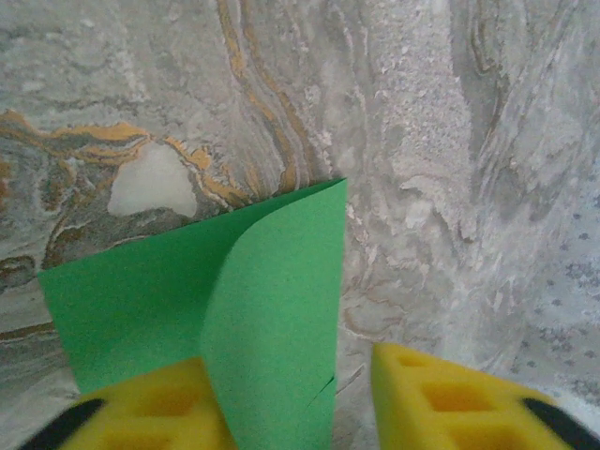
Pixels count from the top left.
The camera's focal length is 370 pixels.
In terms of depth, which comes first from the camera: the point at (494, 321) or the point at (237, 276)?
A: the point at (237, 276)
B: the point at (494, 321)
=> A: the point at (237, 276)
which one closer to camera, the point at (393, 415) or the point at (297, 353)?
A: the point at (393, 415)
B: the point at (297, 353)
=> A: the point at (393, 415)
What's the range from the camera to the point at (29, 211)?
A: 0.034 meters
B: 0.103 meters
C: 0.071 meters
D: 0.049 meters
=> C: 0.071 meters
What's nearer the camera in this picture, the point at (341, 346) or the point at (490, 224)?
A: the point at (341, 346)
B: the point at (490, 224)
=> A: the point at (341, 346)
How far apart, point to point, are the point at (494, 321) and the point at (297, 353)?
A: 0.691 meters
B: 0.149 meters
C: 0.321 meters
D: 1.487 meters
=> C: 0.321 meters
